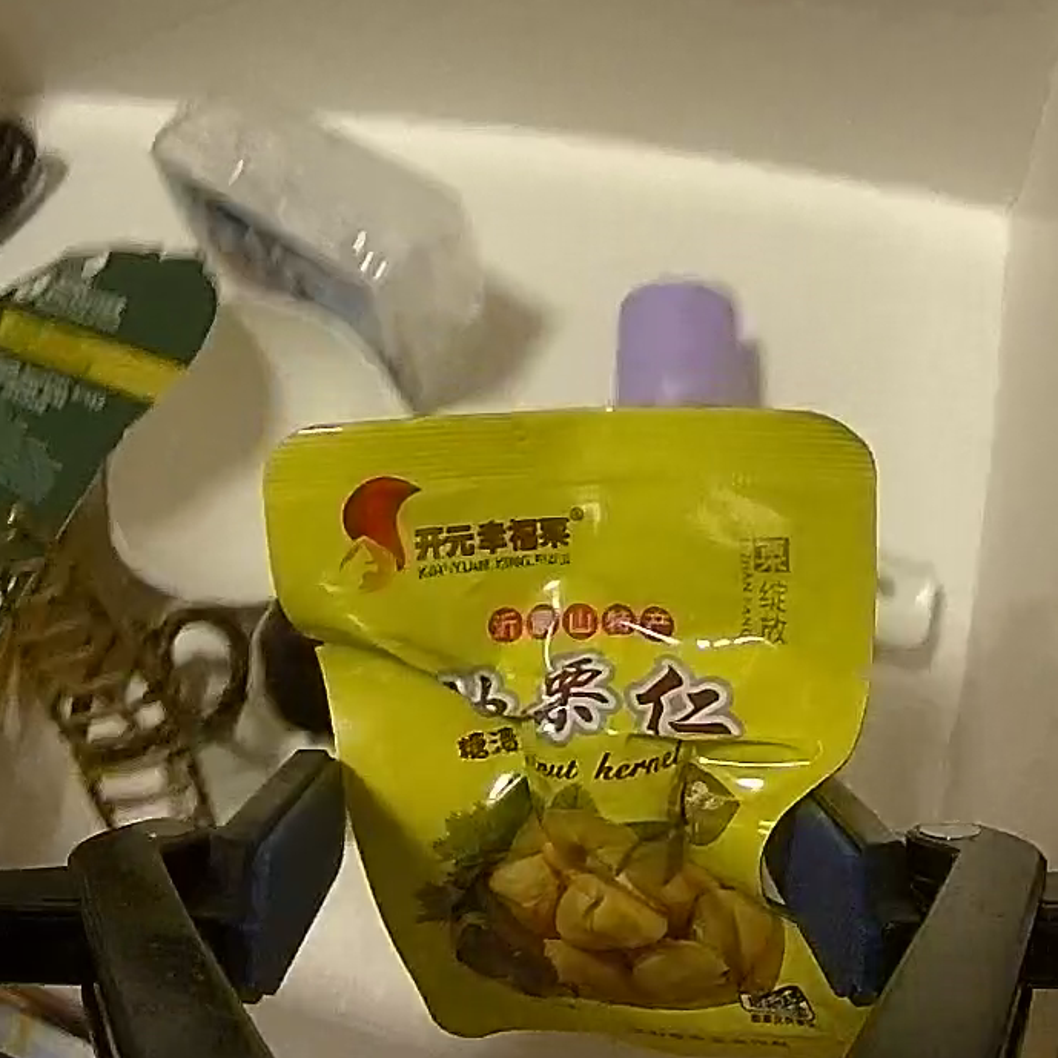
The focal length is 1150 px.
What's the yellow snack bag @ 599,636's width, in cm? 6.6 cm
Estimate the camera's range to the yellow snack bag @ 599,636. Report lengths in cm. 14.0 cm
